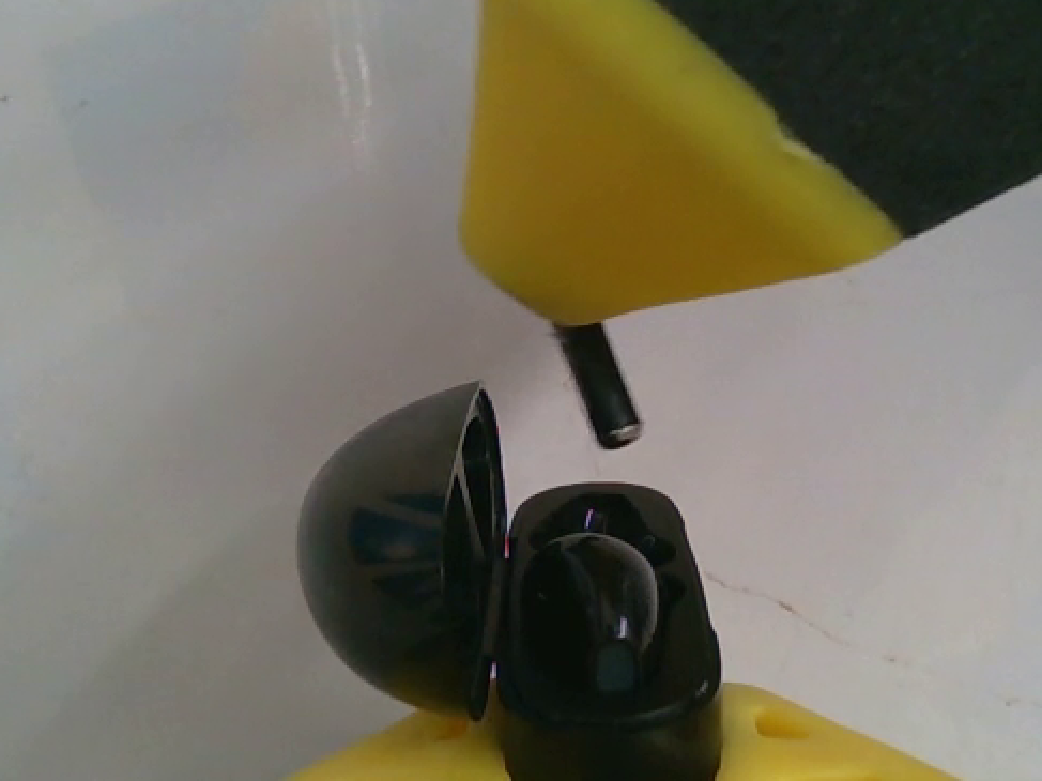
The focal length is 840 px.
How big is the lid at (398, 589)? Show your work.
Actual size ≈ 3.0 cm
Edge pixels: (391, 694), (411, 406)
Apparent size = √((411 − 391)² + (694 − 406)²) = 289 px
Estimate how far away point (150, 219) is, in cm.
23.5
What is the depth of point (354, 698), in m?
0.151
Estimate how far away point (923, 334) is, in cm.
24.8
